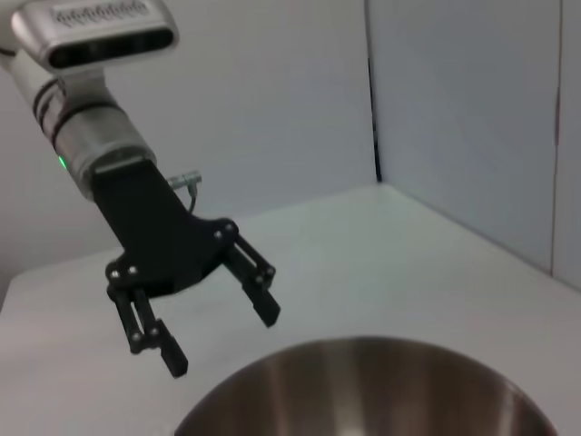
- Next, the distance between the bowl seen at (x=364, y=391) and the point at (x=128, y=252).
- 190 mm
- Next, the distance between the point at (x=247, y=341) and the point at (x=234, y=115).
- 377 mm
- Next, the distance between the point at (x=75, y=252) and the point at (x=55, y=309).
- 151 mm
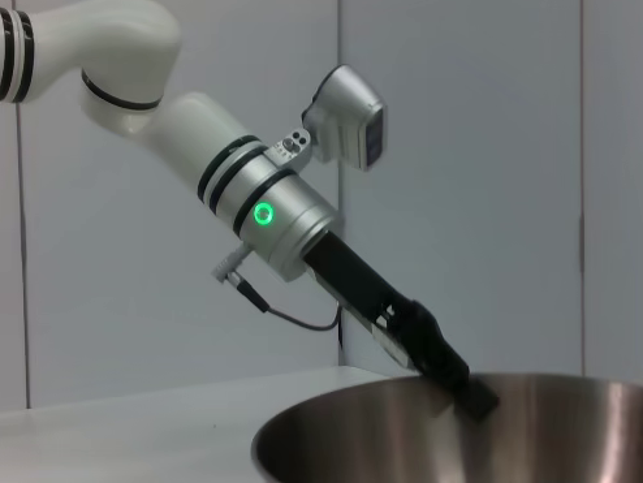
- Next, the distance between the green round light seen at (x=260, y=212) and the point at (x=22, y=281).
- 416 mm
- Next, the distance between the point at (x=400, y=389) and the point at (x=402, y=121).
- 475 mm
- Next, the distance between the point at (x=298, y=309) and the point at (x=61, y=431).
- 345 mm
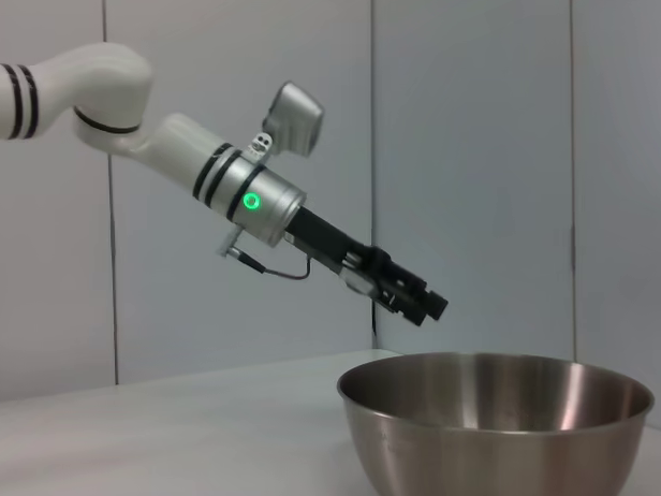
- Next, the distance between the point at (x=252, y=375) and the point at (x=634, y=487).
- 507 mm
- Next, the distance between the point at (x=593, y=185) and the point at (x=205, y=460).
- 478 mm
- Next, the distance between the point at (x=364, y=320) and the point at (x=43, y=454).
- 533 mm
